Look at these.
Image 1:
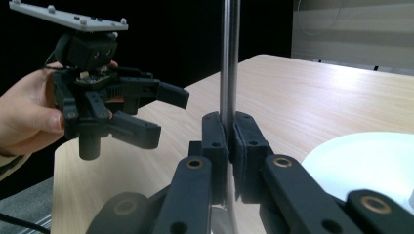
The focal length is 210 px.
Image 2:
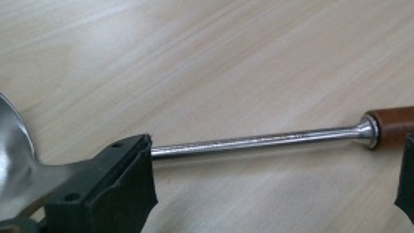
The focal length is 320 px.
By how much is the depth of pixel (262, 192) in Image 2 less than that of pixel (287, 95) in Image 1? 28.5 cm
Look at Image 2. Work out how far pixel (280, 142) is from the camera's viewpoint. 13.2 cm
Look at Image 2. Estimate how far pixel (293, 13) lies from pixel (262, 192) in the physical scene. 11.1 cm
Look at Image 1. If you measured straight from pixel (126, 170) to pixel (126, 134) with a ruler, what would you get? 18.5 cm
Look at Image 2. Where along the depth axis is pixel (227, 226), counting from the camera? 12.0 cm
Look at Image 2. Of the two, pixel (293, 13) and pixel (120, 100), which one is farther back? pixel (293, 13)
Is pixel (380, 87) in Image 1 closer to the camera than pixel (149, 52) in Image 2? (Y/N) N
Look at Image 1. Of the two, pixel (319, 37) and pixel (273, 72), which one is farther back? pixel (319, 37)
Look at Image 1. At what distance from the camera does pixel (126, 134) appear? 17.0 cm
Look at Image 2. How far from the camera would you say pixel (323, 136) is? 13.1 cm
